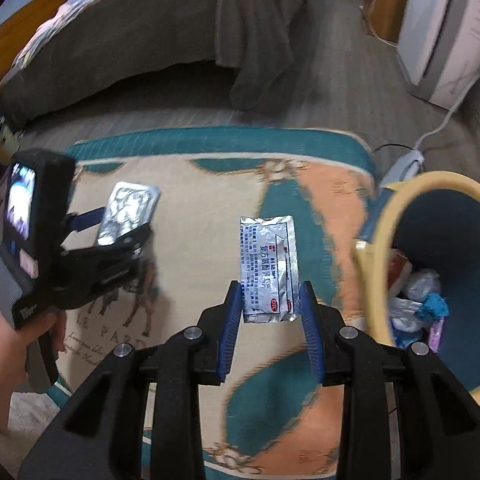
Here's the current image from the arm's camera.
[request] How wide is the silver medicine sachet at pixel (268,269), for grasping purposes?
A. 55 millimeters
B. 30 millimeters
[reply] B
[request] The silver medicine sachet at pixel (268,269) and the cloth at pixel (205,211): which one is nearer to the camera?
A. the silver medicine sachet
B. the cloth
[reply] A
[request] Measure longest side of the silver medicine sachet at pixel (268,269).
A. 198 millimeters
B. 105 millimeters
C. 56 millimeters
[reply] C
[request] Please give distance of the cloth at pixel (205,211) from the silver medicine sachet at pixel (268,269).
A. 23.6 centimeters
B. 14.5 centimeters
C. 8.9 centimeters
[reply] B
